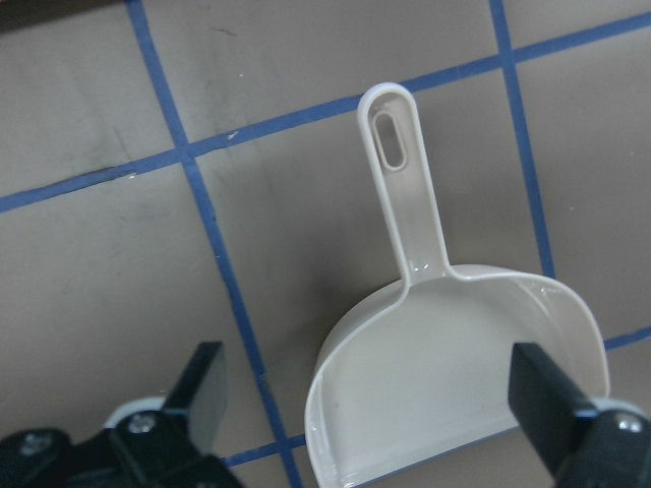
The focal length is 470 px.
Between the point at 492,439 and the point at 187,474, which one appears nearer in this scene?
the point at 187,474

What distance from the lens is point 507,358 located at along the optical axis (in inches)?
14.66

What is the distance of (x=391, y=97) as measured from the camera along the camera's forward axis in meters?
0.325

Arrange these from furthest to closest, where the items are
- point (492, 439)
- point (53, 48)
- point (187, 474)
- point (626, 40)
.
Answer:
1. point (492, 439)
2. point (626, 40)
3. point (53, 48)
4. point (187, 474)

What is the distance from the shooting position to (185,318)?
0.341m

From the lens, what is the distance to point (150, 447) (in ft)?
0.299

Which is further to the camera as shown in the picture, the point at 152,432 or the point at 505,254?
the point at 505,254

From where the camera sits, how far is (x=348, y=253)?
342 mm

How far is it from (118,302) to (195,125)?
0.452 feet

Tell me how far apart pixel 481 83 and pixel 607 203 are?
13.3 cm

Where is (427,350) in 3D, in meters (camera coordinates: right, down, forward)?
(0.076, 0.084, 0.366)

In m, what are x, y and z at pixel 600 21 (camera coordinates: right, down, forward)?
(0.190, -0.155, 0.328)

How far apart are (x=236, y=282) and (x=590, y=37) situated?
11.99 inches

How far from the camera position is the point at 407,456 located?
1.252 ft

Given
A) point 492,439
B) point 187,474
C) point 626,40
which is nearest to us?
point 187,474

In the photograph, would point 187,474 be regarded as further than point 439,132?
No

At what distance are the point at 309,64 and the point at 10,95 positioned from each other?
0.654 ft

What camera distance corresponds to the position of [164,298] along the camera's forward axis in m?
0.338

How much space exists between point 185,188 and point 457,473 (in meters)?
0.314

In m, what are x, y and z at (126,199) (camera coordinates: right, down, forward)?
(-0.140, -0.030, 0.325)

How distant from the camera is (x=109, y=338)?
0.341 m

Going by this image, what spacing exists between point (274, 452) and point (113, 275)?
0.594 feet

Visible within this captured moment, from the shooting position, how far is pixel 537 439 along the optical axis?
0.122m
